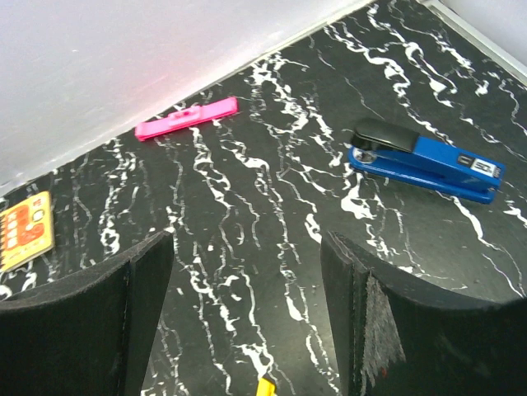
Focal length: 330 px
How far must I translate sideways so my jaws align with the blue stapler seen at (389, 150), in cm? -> right: 13.6
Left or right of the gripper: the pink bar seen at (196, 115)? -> left
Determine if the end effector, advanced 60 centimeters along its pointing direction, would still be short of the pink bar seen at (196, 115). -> nope
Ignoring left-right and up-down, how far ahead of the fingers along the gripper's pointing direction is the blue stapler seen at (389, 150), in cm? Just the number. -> 16.0
